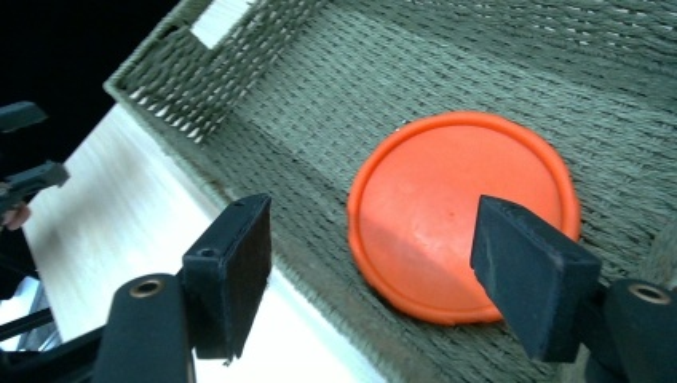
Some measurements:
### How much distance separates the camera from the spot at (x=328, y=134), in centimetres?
33.1cm.

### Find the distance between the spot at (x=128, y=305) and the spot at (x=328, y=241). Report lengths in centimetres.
They're about 23.0cm apart.

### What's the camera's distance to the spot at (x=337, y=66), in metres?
0.360m from the camera.

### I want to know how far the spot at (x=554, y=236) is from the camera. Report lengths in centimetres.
Somewhere near 7.5cm.

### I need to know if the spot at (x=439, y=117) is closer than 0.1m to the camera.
No.

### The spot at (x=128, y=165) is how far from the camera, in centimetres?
The camera is 45.1cm from the spot at (x=128, y=165).

